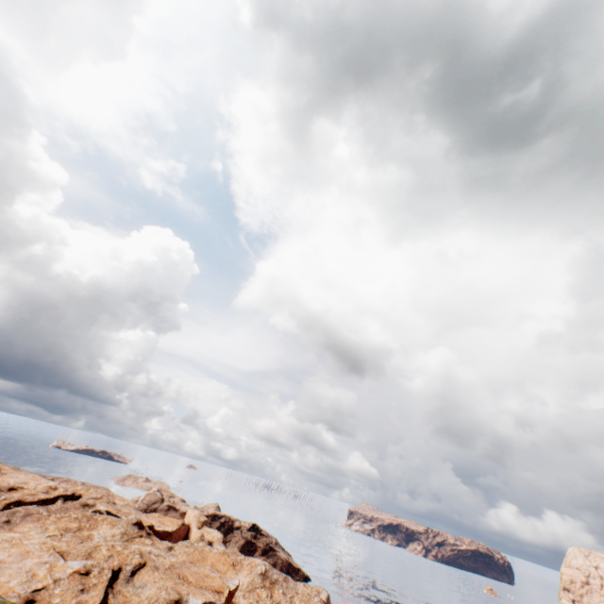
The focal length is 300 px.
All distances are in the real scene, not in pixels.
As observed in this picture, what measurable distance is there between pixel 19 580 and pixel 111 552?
33.7 ft

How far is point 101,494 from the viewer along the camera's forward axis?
70.2m

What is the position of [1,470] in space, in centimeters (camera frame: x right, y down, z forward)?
(-6600, 3699, 6631)

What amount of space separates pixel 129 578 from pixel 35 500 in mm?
37626

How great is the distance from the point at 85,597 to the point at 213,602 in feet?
45.3

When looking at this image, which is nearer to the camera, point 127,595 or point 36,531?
point 127,595

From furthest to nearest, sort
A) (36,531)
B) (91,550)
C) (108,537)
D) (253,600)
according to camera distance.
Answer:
(253,600)
(108,537)
(36,531)
(91,550)

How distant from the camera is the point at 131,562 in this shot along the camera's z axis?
38344 mm

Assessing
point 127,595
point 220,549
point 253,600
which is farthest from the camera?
point 220,549

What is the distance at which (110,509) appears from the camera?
198ft

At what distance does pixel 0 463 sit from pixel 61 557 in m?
51.5

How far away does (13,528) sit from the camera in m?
41.4

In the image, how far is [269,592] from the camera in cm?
5675

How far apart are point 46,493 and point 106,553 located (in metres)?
37.9

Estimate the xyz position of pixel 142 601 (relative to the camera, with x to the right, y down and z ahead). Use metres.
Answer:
(-17.43, 32.84, 33.09)

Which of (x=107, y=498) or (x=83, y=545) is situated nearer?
(x=83, y=545)

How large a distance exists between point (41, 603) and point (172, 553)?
2219 centimetres

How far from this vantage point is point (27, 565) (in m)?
32.4

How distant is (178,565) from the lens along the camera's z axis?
43.9 m

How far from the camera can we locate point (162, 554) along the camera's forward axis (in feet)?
151

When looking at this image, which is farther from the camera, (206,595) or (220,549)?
(220,549)

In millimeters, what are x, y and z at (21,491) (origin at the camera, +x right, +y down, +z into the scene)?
(-56711, 38220, 61000)

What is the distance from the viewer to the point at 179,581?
36125 millimetres
